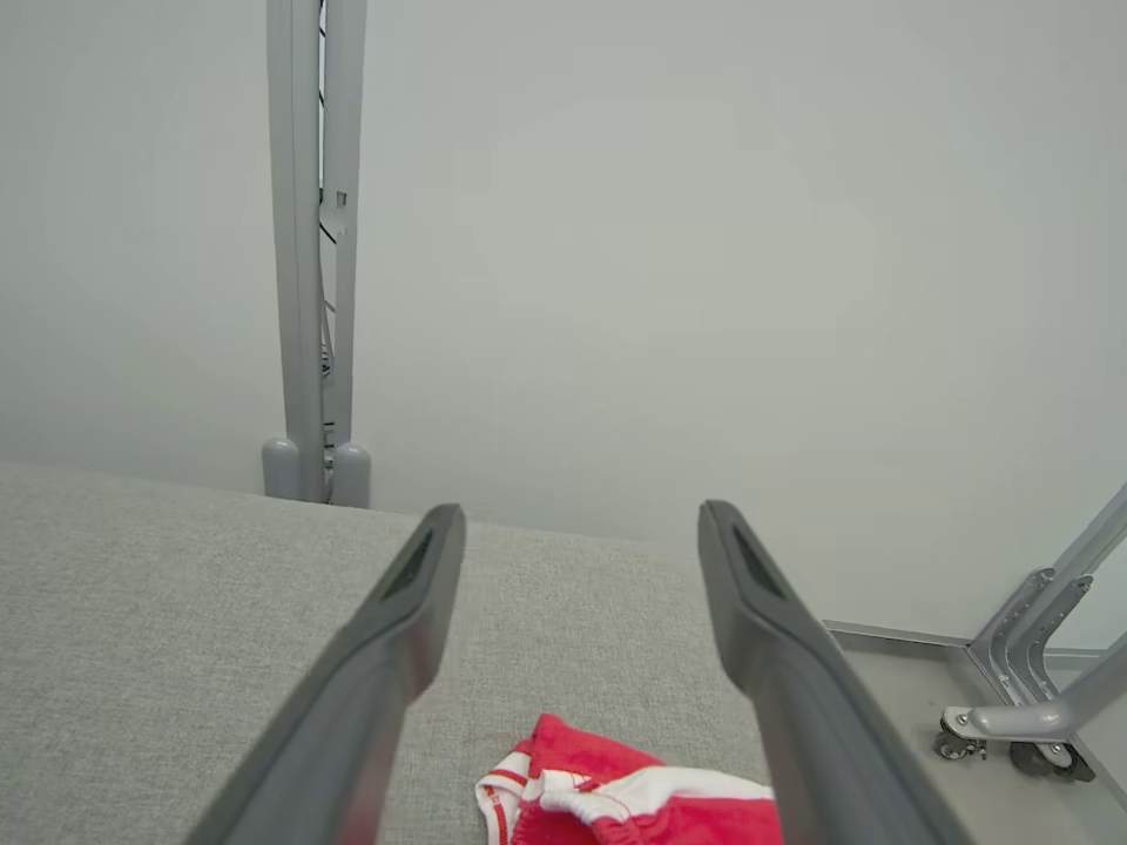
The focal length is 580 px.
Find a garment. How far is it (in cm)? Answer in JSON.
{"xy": [559, 808], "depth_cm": 19.4}
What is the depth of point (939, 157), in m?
0.486
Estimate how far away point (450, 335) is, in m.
0.571
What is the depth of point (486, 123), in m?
0.475
